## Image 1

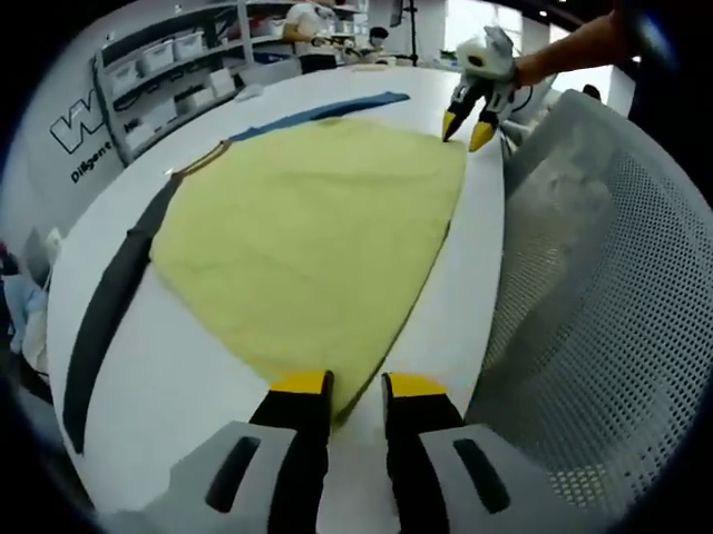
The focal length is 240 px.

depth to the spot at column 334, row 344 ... 5.2 in
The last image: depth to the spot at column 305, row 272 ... 6.5 in
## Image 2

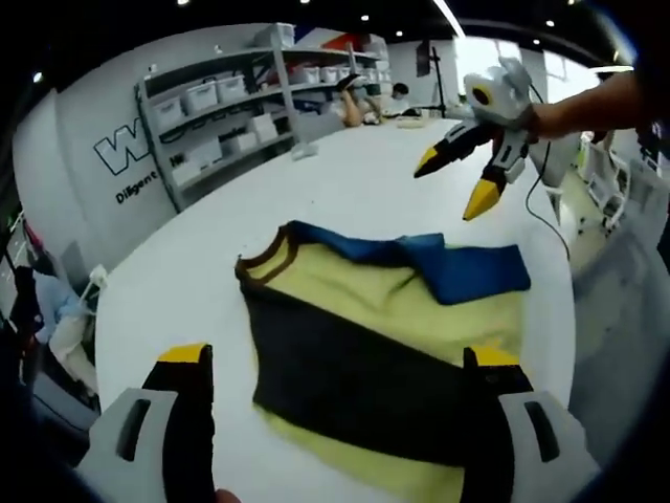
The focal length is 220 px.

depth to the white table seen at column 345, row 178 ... 24.8 in
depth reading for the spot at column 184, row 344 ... 10.3 in
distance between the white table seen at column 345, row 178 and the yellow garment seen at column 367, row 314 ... 18.5 in
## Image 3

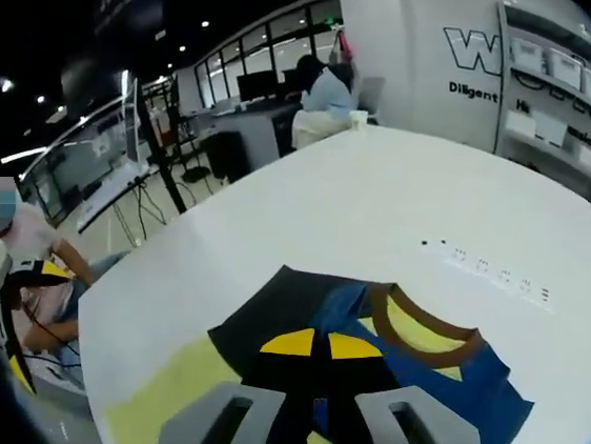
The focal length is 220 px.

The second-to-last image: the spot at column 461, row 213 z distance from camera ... 15.8 in
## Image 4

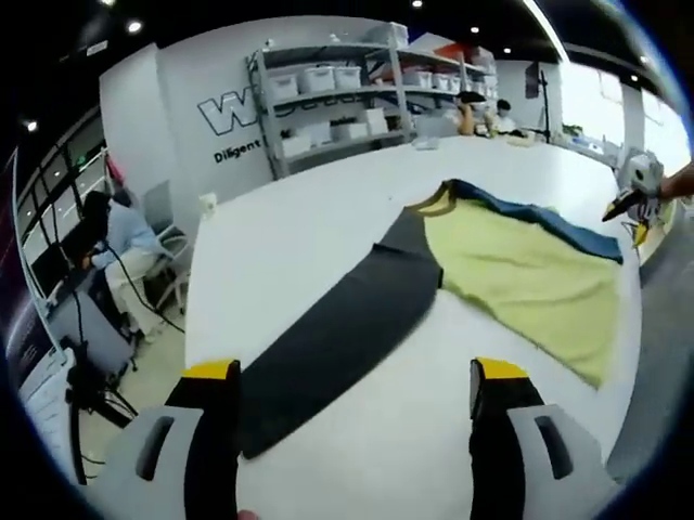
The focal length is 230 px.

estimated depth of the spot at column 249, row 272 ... 14.7 in
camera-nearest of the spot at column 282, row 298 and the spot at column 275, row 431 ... the spot at column 275, row 431
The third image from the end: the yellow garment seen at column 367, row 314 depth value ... 10.4 in
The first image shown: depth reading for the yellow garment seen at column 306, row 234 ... 7.3 in
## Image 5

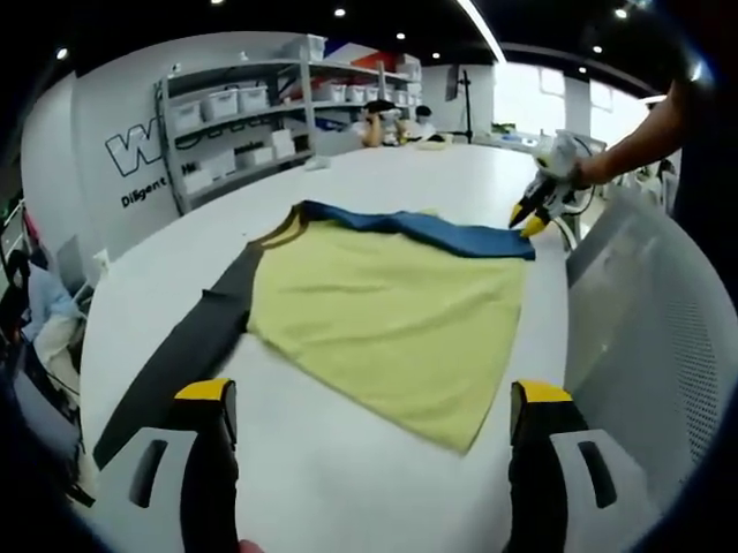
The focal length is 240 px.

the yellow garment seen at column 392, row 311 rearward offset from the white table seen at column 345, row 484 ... 5.3 in
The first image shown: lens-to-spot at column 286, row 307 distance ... 5.8 in
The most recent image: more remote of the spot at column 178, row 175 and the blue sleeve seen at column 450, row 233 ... the spot at column 178, row 175
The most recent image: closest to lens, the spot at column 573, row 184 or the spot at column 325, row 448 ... the spot at column 325, row 448
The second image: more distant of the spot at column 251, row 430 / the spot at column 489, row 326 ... the spot at column 489, row 326
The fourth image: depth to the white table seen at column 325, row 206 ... 21.9 in
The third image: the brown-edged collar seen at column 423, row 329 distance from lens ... 7.5 in
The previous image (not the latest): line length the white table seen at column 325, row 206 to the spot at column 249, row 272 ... 10.4 in
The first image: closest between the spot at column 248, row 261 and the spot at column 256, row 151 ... the spot at column 248, row 261
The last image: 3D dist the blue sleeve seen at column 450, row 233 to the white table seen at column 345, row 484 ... 14.0 in
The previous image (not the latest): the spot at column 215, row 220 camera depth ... 26.6 in
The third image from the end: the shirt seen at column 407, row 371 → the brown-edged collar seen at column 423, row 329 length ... 2.1 in
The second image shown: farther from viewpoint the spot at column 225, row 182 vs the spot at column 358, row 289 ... the spot at column 225, row 182
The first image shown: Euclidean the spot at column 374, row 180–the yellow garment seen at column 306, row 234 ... 3.7 in
